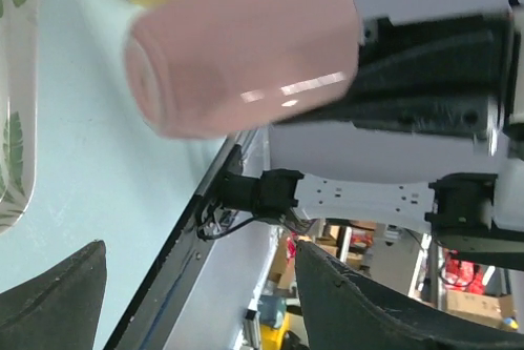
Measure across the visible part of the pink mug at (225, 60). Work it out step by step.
Actual span ≈ 12.9 cm
Endpoints: (130, 87), (361, 22)
Apparent span = √((361 − 130)² + (87 − 22)²) = 240 px
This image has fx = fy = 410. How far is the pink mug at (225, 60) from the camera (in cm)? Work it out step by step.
Depth = focal length × actual span ÷ apparent span = 410 × 12.9 ÷ 240 = 22.0 cm
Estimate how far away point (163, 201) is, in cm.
55.5
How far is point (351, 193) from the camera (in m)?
0.610
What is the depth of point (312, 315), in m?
0.125
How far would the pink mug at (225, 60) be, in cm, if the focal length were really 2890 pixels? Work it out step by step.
Depth = focal length × actual span ÷ apparent span = 2890 × 12.9 ÷ 240 = 155.3 cm
